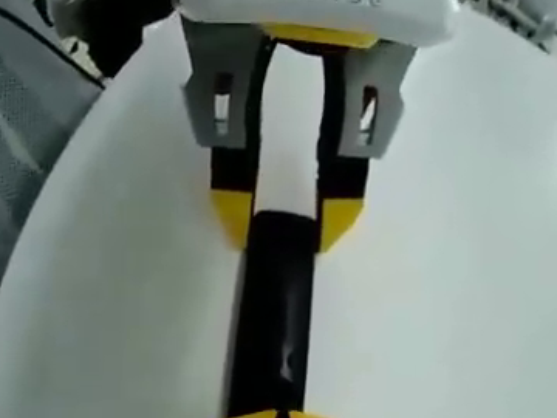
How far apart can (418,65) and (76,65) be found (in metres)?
0.35

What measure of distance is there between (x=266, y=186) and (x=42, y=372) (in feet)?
0.61

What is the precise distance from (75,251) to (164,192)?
0.234 feet

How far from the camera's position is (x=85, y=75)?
0.25 m

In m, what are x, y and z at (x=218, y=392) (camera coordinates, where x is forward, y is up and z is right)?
(0.148, -0.094, -0.031)

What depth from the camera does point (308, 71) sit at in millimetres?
291

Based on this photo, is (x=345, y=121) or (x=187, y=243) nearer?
(x=345, y=121)

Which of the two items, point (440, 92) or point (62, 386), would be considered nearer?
point (62, 386)

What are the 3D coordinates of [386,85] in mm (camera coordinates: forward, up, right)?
(121, 51, 43)

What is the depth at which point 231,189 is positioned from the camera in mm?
154

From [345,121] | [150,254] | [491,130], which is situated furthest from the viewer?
[491,130]

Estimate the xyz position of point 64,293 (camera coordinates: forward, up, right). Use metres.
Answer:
(0.165, -0.047, -0.132)

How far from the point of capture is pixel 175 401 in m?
0.14

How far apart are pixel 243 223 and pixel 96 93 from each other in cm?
21.2

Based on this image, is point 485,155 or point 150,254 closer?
point 150,254

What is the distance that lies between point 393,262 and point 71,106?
0.951 feet

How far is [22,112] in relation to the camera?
0.20 m

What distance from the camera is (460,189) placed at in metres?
0.24

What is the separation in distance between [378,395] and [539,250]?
199 mm

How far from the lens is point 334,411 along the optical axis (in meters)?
0.15

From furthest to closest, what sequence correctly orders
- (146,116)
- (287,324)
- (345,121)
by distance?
(146,116) → (287,324) → (345,121)

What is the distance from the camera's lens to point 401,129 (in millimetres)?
263

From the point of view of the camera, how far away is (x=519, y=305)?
190 millimetres
